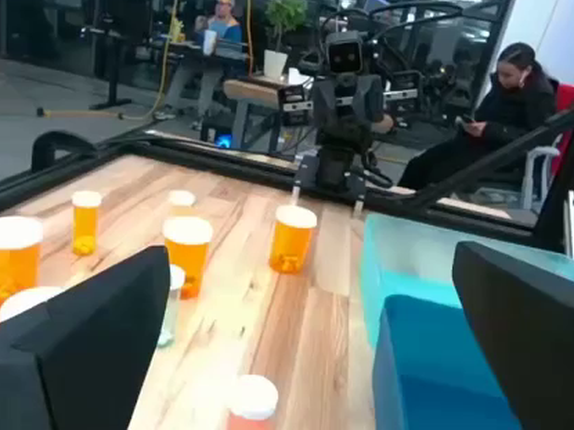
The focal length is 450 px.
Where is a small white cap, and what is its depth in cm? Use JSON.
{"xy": [256, 396], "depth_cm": 24.1}
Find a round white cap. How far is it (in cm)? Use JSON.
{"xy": [7, 234], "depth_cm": 33.9}
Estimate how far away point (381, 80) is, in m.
0.58
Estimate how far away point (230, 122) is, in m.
2.92
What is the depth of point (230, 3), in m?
3.72
